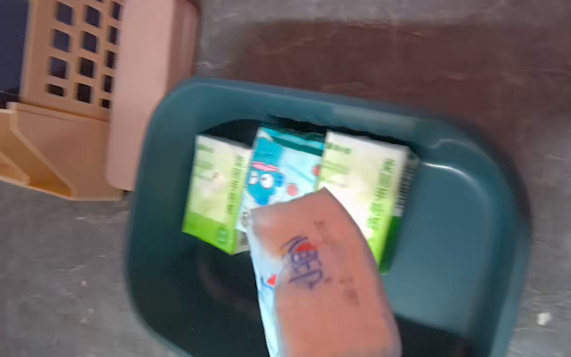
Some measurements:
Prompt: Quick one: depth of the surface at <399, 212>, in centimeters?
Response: ~20.4cm

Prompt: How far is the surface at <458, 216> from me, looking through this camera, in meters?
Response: ~0.197m

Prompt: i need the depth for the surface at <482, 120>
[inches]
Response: ~7.8in

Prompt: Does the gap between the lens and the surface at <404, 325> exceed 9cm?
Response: Yes

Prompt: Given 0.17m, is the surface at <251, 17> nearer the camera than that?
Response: No

